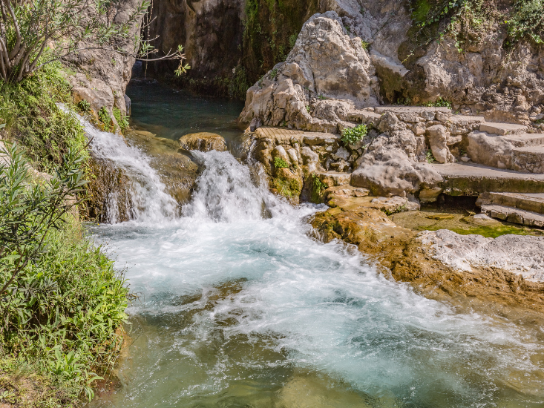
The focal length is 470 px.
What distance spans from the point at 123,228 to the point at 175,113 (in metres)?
7.33

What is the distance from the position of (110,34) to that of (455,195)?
7.27 metres

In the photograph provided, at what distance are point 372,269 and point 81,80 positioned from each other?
25.4 ft

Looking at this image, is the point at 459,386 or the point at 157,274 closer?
the point at 459,386

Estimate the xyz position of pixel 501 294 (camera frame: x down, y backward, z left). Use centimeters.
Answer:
(118, -638, -297)

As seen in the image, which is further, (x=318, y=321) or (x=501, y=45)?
(x=501, y=45)

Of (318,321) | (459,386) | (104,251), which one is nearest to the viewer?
(459,386)

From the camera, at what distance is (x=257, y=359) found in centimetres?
501

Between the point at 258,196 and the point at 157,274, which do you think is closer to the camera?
the point at 157,274

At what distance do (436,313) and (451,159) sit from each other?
539 cm

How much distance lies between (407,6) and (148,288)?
980cm

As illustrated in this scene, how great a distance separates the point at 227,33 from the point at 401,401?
1713 cm

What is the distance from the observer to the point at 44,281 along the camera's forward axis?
4.14 metres

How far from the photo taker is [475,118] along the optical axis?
1101 cm

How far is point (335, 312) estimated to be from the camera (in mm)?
6073

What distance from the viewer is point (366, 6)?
12589mm

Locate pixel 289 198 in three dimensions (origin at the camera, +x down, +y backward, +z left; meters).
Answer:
(-0.12, -9.97, -0.35)

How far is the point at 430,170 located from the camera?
9880 mm

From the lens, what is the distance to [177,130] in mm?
12345

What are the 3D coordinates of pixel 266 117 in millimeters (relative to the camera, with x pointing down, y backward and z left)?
(-2160, -11811, 157)

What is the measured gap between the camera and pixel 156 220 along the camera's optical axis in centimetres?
900

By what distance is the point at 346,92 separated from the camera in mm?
11803

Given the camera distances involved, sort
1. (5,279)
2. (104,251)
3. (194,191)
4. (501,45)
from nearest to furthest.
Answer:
(5,279)
(104,251)
(194,191)
(501,45)
